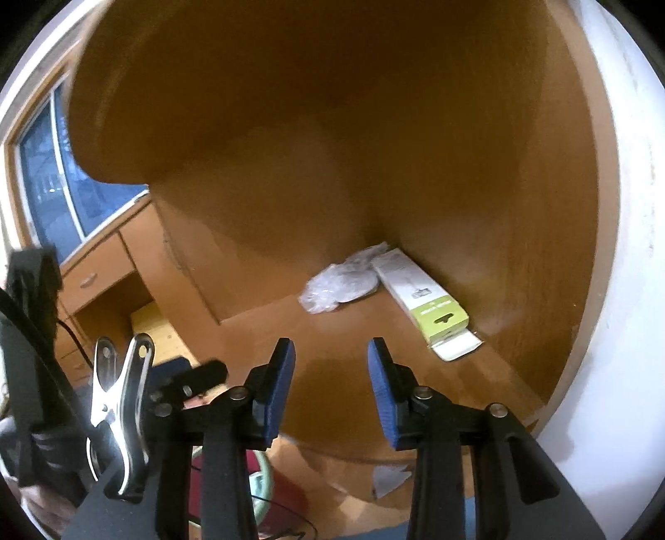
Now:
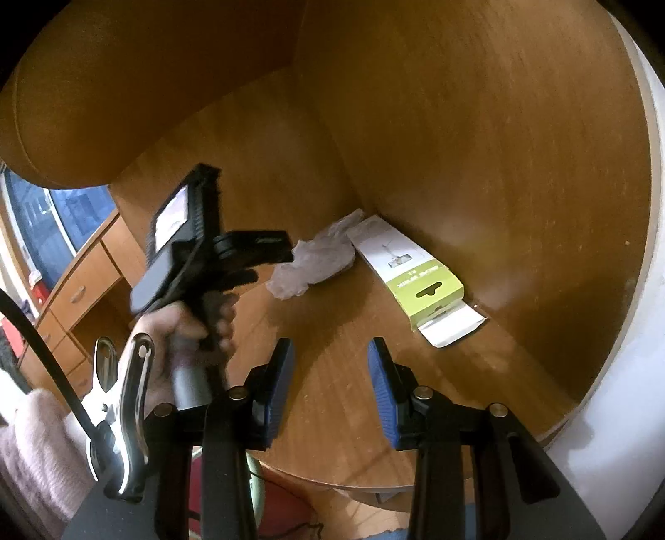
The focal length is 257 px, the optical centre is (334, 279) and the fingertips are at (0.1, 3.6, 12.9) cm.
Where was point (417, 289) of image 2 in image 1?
[435, 317]
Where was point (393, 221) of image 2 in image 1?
[413, 256]
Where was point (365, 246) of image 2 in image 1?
[391, 276]
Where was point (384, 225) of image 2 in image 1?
[406, 259]
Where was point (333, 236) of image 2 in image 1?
[361, 262]
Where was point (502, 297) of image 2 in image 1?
[496, 328]
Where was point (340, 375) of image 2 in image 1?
[357, 382]
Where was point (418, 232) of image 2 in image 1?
[435, 270]
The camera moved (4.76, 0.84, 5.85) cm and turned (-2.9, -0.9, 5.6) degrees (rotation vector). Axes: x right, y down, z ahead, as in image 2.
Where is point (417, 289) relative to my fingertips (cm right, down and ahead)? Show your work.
Same point in image 1: (435, 317)
Lens distortion: too large to triangulate
Estimated depth ≈ 19.6 cm
Right of the camera ≈ 6.6 cm
Down from the camera ≈ 0.8 cm
Offset = (right, down, depth) - fingertips = (6.6, 0.8, 19.6) - (0.1, 3.6, 12.9) = (6.5, -2.8, 6.7) cm
Is that point where the fingertips would close? no
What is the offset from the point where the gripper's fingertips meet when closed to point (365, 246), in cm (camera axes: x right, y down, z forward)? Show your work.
Same point in image 1: (391, 276)
Lens distortion: small
With the camera's turn undone = (391, 276) rotated by (2.9, 0.9, -5.6) degrees = (394, 257)
Parallax in x = 394 - 365 = 29 px
Pixels from centre = 394 - 334 = 60 px
Depth = (focal length × move right - pixels from centre × move ahead) / parallax = (257 × 4.76 - 60 × 5.85) / 29 = (1223.32 - 351) / 29 = 872.32 / 29 = 30.1 cm
Right of the camera = (x - centre x) × depth / focal length = (365 - 334) × 30.1 / 257 = 3.6 cm
Down from the camera = (y - centre y) × depth / focal length = (246 - 279) × 30.1 / 257 = -3.9 cm
Offset = (right, down, depth) - fingertips = (3.6, -3.9, 30.1) - (0.1, 3.6, 12.9) = (3.5, -7.5, 17.2) cm
Is that point where the fingertips would close? no
